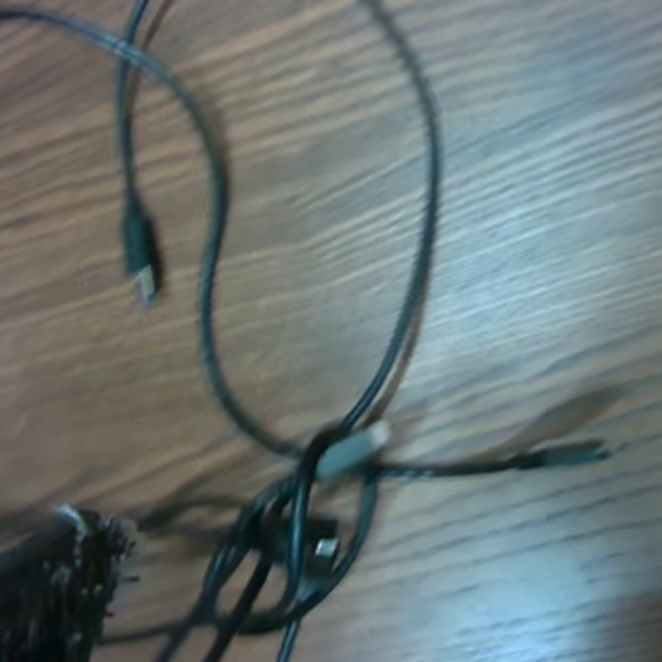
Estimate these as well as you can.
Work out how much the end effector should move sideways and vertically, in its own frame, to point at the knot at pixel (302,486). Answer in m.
0.053m to the left, 0.097m down
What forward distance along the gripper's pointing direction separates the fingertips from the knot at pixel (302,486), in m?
0.133m
